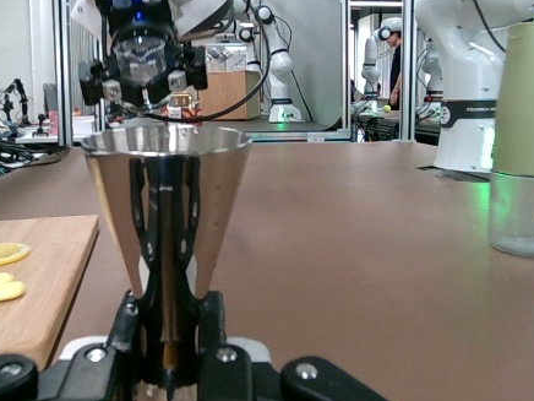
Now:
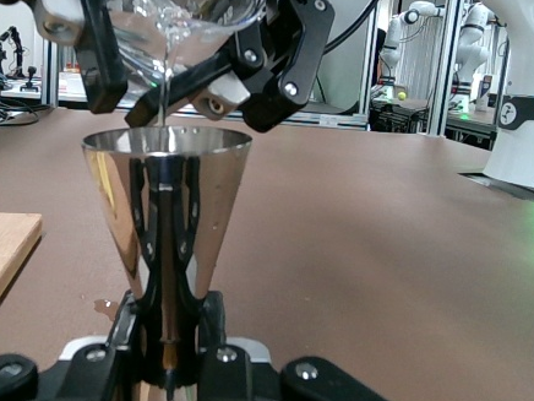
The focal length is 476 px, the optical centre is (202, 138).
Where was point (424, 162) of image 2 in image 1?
[393, 163]
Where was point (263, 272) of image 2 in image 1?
[253, 236]
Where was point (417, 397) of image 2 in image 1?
[340, 280]
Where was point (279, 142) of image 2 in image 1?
[274, 159]
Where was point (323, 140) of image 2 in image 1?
[312, 154]
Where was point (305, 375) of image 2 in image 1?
on the gripper
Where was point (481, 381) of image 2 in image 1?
[381, 272]
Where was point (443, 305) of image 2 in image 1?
[371, 243]
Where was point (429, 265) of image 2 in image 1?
[369, 224]
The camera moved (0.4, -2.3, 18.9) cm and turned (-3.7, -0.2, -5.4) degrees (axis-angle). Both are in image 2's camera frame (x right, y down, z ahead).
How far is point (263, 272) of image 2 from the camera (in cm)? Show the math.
In image 1: (253, 236)
Lens distortion: small
Corrected for the turn = (253, 236) rotated by (3.7, 0.2, 5.4) degrees = (246, 209)
Parallax in y = 209 - 272 = -63 px
Pixels from centre = 209 - 138 = 71 px
Depth = (focal length × move down - pixels from centre × move ahead) / parallax = (476 × (-2.3) - 71 × 18.9) / (-63) = (-1094.8 - 1341.9) / (-63) = -2436.7 / (-63) = 38.7 cm
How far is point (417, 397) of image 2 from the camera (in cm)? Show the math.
In image 1: (340, 280)
Lens distortion: small
Corrected for the turn = (340, 280) rotated by (3.7, 0.2, 5.4) degrees = (327, 259)
Parallax in y = 259 - 397 = -138 px
Pixels from centre = 259 - 138 = 121 px
Depth = (focal length × move down - pixels from centre × move ahead) / parallax = (476 × (-2.3) - 121 × 18.9) / (-138) = (-1094.8 - 2286.9) / (-138) = -3381.7 / (-138) = 24.5 cm
